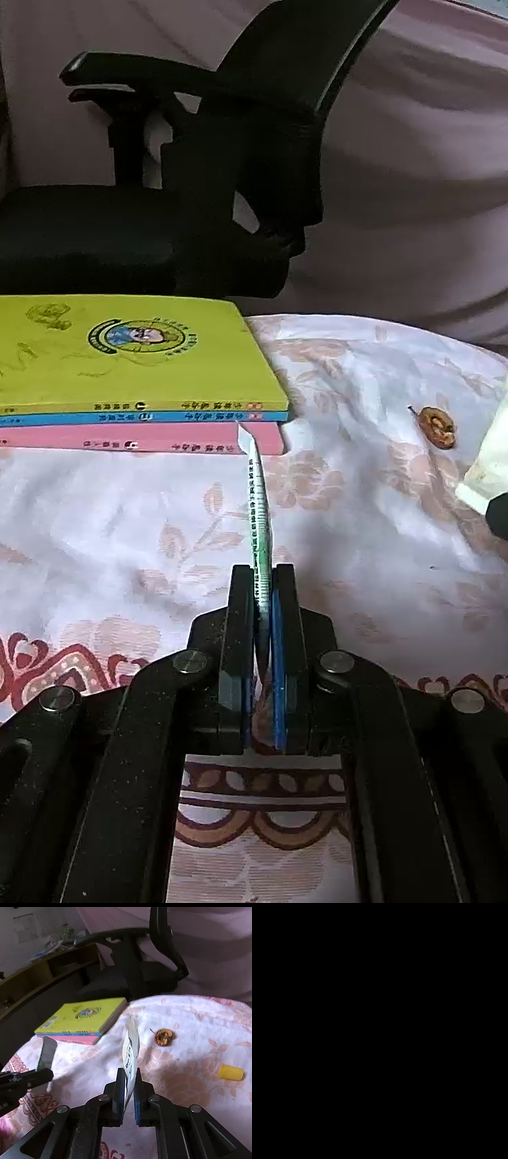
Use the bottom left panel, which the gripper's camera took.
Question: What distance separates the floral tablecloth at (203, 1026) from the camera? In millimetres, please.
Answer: 174 millimetres

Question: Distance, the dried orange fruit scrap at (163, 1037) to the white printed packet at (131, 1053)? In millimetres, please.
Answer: 97 millimetres

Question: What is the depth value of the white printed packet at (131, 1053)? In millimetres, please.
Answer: 99 millimetres

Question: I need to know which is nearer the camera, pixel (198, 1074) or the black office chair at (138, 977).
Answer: pixel (198, 1074)

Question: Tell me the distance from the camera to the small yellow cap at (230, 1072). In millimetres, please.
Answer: 110 millimetres

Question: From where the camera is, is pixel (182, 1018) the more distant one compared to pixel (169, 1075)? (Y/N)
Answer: Y

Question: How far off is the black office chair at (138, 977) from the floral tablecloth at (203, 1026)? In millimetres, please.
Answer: 292 millimetres

